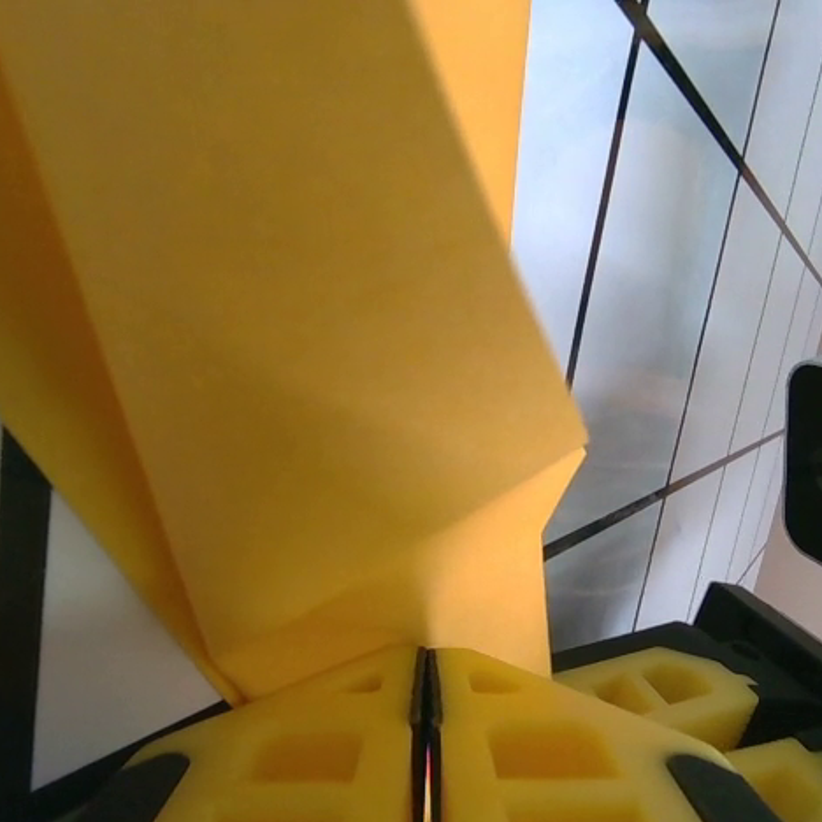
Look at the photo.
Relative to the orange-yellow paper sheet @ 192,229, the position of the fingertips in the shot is lower.
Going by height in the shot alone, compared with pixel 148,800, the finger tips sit higher.
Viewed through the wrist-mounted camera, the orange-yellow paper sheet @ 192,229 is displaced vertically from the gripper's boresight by 6.2cm up.
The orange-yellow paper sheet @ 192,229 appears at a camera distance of 5.4cm.
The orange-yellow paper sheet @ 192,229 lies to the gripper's left.
